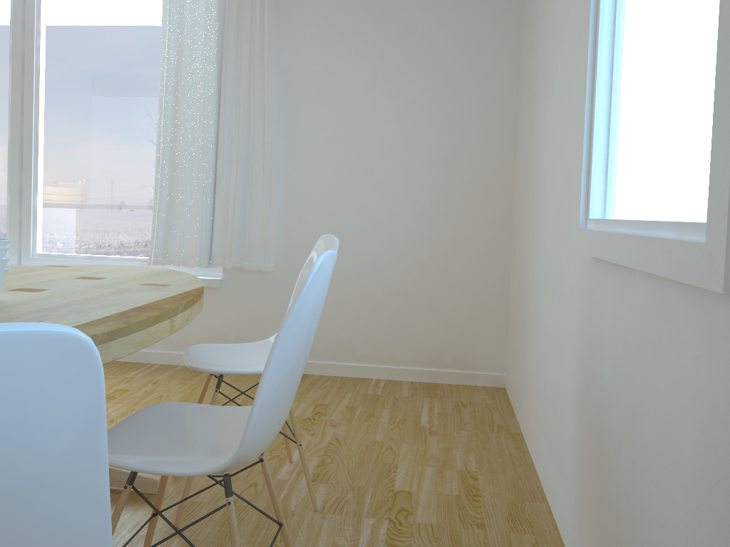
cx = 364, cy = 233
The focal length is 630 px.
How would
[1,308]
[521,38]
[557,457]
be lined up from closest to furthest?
1. [1,308]
2. [557,457]
3. [521,38]

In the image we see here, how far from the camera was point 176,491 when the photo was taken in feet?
7.11

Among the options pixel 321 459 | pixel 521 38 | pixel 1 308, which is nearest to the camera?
pixel 1 308

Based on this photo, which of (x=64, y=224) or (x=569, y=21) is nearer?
(x=569, y=21)

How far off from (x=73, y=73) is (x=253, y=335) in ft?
6.58

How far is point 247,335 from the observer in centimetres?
381

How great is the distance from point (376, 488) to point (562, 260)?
104cm

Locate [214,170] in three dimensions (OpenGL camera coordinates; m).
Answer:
(-0.88, 0.37, -3.70)

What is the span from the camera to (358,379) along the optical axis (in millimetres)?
3692

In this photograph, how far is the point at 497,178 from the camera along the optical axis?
3603 millimetres

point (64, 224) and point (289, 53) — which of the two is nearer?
point (289, 53)

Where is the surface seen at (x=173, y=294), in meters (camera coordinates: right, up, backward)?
(-0.55, -0.18, -1.82)

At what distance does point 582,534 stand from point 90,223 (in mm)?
3385

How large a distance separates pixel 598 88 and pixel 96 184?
3.29m

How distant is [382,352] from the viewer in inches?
146

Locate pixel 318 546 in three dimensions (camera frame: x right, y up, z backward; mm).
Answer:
(-137, -917, -1848)

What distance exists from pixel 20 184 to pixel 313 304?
346 centimetres

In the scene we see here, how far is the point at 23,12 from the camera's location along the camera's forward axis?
3984 mm

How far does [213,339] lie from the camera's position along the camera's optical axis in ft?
12.6

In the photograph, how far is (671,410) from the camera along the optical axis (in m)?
1.11

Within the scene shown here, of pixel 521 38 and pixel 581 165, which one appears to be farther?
pixel 521 38

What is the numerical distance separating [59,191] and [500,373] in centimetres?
296

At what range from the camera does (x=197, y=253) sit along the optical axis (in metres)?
3.66
